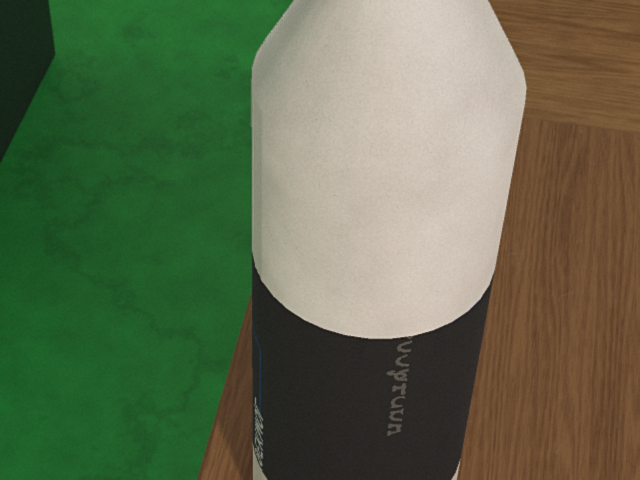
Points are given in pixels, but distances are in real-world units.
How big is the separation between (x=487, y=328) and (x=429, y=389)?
0.186 meters

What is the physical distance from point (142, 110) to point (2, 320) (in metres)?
0.450

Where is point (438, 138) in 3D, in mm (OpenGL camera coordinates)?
(35, 30, -414)

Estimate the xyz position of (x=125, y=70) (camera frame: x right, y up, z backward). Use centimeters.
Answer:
(-30.6, 26.6, -218.8)

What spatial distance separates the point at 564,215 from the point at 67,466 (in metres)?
1.066

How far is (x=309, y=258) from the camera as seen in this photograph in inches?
17.83

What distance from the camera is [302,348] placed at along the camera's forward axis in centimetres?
48.7

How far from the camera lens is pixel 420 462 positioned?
533mm

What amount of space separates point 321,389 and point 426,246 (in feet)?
0.271

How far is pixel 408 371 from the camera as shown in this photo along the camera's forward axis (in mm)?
486

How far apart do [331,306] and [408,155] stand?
2.85 inches

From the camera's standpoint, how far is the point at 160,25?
7.449 ft

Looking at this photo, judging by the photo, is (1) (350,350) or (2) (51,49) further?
(2) (51,49)

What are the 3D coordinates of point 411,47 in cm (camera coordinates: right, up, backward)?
(2.7, 5.6, -40.4)

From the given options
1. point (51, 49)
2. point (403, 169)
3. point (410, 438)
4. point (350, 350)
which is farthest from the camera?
point (51, 49)

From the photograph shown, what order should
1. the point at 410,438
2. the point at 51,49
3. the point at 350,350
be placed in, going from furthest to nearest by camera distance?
the point at 51,49 > the point at 410,438 > the point at 350,350

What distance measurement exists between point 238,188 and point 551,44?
629mm

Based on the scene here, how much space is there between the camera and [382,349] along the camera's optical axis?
475 millimetres

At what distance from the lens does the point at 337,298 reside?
46.0 centimetres

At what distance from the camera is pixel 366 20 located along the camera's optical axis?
1.322ft

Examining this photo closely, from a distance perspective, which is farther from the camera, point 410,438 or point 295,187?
point 410,438

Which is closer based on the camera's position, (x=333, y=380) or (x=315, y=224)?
(x=315, y=224)

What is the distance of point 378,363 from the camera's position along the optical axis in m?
0.481
